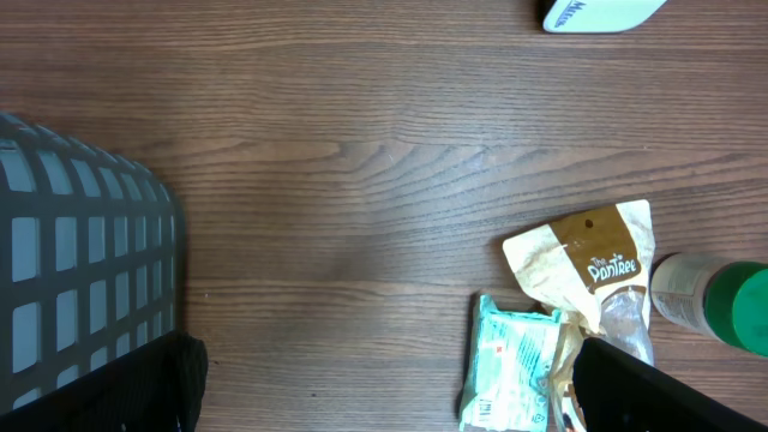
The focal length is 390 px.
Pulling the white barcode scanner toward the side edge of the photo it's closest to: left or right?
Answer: right
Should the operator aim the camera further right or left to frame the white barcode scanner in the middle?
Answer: right
